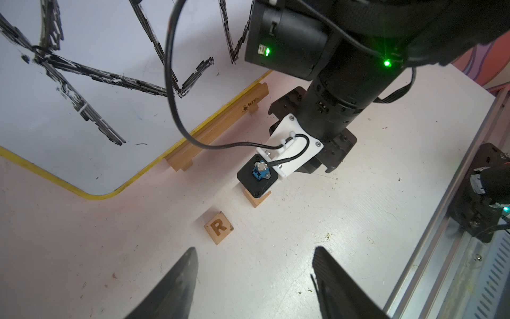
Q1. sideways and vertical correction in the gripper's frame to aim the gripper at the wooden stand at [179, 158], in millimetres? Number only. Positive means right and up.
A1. -104, -25

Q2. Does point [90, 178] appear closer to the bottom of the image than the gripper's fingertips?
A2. no

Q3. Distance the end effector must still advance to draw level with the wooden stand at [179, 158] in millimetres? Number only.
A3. 156

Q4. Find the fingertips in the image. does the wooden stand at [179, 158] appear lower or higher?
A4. higher

